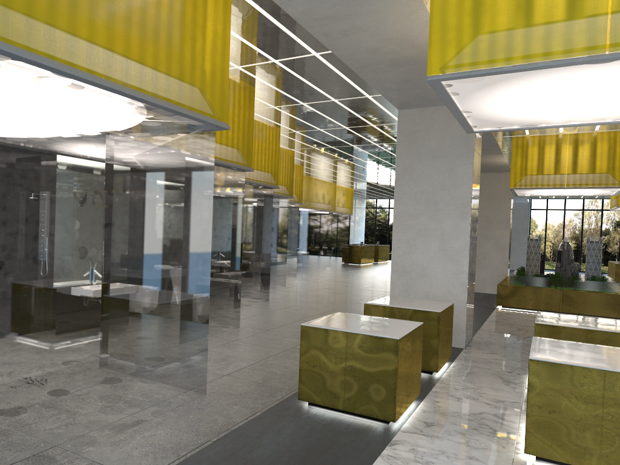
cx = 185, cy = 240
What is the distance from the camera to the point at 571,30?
4913 mm

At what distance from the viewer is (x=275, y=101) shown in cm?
1389

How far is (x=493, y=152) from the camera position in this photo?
1764cm

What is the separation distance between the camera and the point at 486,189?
23022 millimetres

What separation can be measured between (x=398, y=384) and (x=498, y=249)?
19.8 meters

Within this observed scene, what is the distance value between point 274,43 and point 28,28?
20.1 ft

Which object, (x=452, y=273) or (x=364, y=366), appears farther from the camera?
(x=452, y=273)

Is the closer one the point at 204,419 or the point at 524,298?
the point at 204,419

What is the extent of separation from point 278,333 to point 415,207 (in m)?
4.30

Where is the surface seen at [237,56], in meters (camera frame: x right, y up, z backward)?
(1.07, 3.70, -10.37)

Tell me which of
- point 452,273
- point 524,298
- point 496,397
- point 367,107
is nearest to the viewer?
point 496,397

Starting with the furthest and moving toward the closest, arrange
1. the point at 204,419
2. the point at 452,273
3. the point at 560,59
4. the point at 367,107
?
the point at 367,107 > the point at 452,273 > the point at 204,419 > the point at 560,59

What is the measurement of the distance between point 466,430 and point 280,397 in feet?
7.84

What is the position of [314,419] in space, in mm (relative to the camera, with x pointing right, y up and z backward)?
(1674, -2322, -6683)

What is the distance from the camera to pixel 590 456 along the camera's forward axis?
209 inches

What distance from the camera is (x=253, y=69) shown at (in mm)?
11229

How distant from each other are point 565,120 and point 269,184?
10031 mm

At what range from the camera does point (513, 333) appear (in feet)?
43.7

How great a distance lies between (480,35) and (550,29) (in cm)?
60

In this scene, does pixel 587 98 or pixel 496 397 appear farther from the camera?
pixel 496 397

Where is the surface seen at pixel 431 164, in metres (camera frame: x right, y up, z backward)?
(5.61, 1.72, -11.72)

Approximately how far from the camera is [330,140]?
763 inches

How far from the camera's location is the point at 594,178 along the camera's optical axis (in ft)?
53.2
